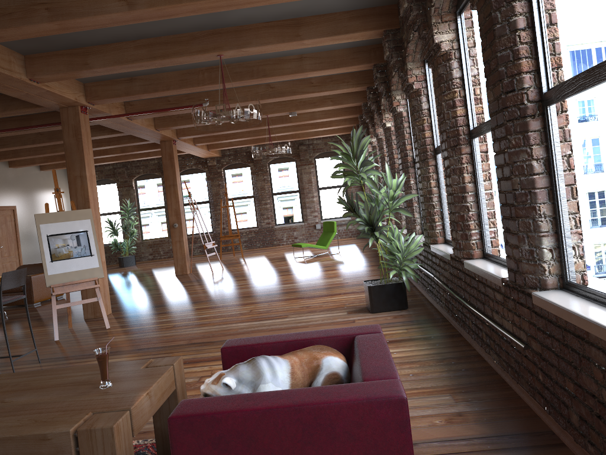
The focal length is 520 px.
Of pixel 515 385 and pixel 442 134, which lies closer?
pixel 515 385

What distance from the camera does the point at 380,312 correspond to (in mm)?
5809

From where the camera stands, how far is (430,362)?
396cm

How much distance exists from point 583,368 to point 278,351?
4.69 feet

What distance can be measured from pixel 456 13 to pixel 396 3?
176 centimetres

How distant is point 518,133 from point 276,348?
174 centimetres

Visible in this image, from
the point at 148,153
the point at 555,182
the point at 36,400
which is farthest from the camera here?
the point at 148,153

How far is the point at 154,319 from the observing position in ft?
22.9

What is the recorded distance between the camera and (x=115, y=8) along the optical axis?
454cm

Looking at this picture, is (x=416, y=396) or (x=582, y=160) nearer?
(x=582, y=160)

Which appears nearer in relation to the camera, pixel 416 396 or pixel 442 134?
pixel 416 396

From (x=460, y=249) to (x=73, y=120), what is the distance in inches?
230

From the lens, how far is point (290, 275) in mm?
9781

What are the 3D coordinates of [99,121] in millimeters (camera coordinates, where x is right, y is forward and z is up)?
(-3435, 8859, 1386)

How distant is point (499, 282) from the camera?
3.35 m

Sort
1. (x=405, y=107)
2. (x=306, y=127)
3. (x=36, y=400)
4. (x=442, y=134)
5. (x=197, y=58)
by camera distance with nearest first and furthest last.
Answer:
(x=36, y=400) < (x=442, y=134) < (x=197, y=58) < (x=405, y=107) < (x=306, y=127)

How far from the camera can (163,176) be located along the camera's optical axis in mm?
16872

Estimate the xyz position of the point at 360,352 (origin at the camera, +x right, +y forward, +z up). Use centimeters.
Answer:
(26, 240, -68)

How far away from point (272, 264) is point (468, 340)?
25.9 ft

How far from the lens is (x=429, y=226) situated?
5.82 meters

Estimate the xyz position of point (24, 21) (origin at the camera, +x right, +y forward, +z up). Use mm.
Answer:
(-2437, 4588, 1593)

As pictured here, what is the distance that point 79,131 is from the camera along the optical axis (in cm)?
757

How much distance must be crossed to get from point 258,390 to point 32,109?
6.91m
